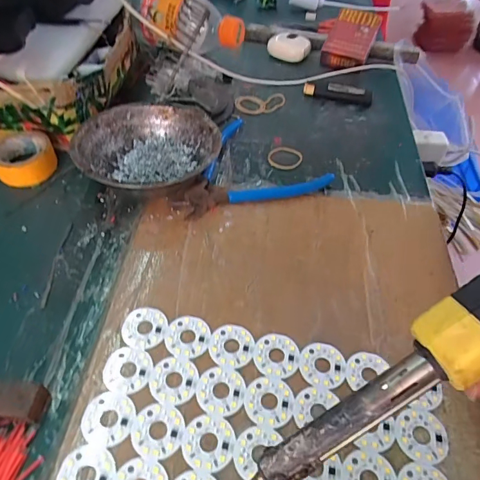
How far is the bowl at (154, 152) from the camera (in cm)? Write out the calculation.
Edges: (68, 147), (221, 147)
Physical span ≈ 14.0 cm
Span in pixels = 221 − 68 = 153 px
Focal length ≈ 410 px
Depth = focal length × physical span / span in pixels = 410 × 14.0 / 153 = 37.5 cm
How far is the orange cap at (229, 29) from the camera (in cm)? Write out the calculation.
Edges: (231, 15), (231, 48)
Physical span ≈ 3.7 cm
Span in pixels = 48 − 15 = 33 px
Depth = focal length × physical span / span in pixels = 410 × 3.7 / 33 = 46.0 cm
